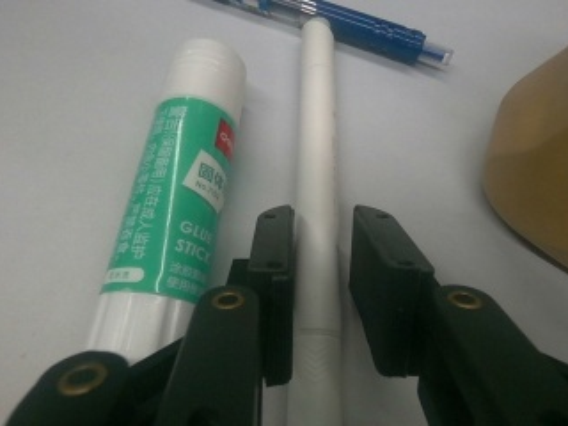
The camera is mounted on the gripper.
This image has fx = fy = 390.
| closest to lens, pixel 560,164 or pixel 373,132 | Pixel 560,164 |
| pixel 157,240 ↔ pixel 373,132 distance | 8 centimeters |
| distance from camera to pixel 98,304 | 9 centimeters |
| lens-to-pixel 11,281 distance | 11 centimeters |
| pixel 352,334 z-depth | 9 centimeters |
